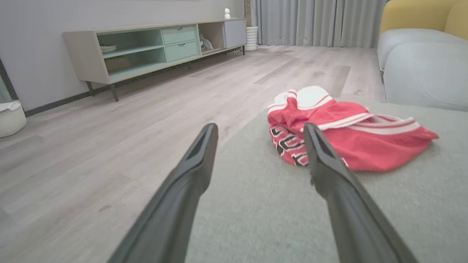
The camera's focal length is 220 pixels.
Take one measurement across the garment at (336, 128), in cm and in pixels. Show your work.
Actual span ≈ 23.5 cm
Edge pixels: (269, 122), (438, 137)
Apparent span = sqrt((438 - 269)^2 + (137 - 122)^2) = 170 px
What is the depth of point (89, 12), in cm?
163.8
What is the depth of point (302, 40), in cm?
375.2
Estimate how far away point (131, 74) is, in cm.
165.0
